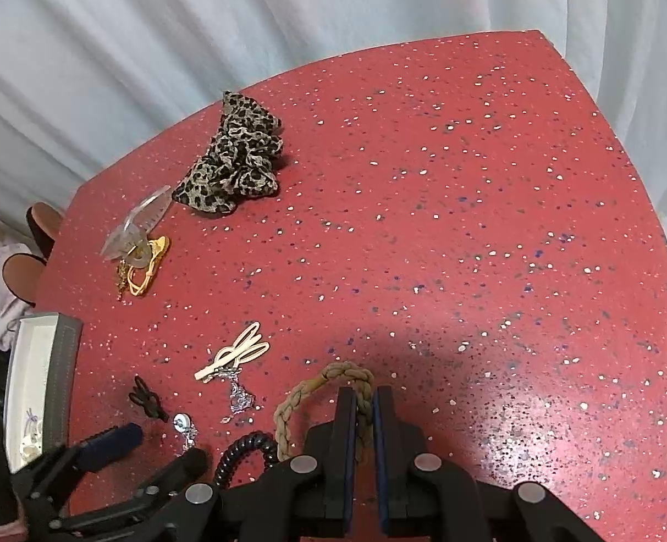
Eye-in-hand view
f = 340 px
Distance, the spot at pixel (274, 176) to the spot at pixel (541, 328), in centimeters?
20 cm
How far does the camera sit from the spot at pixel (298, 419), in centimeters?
Depth: 17 cm.
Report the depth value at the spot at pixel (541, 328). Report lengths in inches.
6 in or so.
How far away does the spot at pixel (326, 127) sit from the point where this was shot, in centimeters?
Approximately 26 cm.
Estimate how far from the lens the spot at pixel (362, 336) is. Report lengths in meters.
Maybe 0.18 m.
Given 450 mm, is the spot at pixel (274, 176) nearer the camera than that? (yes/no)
yes
